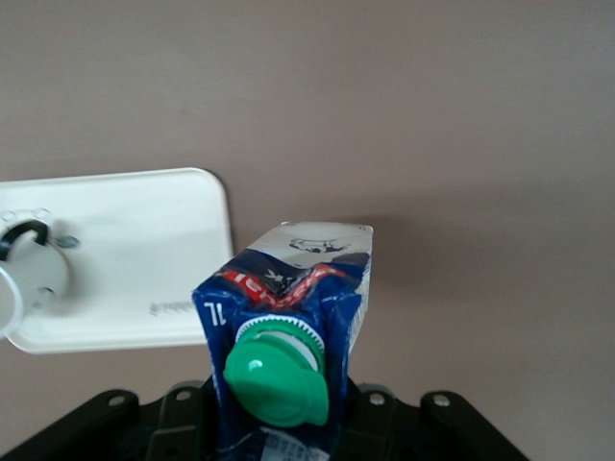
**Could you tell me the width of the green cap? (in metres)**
I'd say 0.03 metres.

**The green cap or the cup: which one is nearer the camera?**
Going with the green cap.

